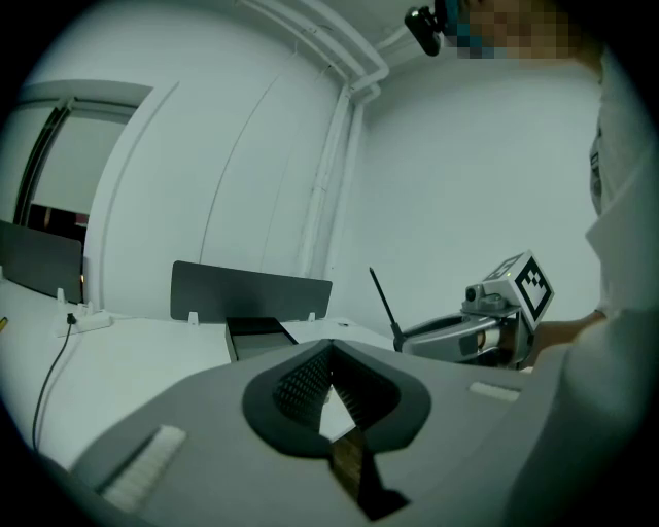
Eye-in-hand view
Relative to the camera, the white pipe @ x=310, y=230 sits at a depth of 86.4 cm.
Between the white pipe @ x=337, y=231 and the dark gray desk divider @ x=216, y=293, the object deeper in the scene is the white pipe.
